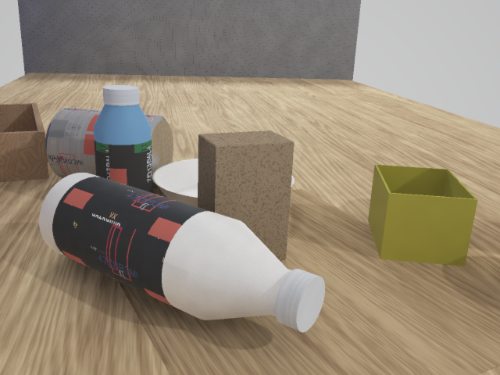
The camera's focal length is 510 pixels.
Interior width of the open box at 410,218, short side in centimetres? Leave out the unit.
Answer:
6.0
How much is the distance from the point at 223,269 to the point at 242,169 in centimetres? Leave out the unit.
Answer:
9.2
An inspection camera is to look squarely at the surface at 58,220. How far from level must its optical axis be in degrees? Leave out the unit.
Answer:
17
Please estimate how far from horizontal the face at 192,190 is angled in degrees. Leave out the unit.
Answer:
0
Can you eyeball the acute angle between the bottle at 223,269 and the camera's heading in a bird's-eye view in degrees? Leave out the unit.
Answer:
55
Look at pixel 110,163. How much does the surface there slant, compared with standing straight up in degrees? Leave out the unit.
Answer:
0
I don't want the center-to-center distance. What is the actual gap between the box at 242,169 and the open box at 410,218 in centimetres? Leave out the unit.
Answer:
7.3
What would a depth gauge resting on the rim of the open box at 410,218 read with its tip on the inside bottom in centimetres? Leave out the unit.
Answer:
5.2
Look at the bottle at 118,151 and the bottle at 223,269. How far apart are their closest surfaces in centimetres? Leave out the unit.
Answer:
4.5
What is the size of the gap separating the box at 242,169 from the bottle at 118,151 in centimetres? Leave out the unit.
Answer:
8.7
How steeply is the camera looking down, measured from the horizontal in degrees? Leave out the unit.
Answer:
18
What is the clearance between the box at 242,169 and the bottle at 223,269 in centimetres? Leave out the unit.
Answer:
0.9
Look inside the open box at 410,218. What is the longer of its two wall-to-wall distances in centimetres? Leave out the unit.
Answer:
7.7
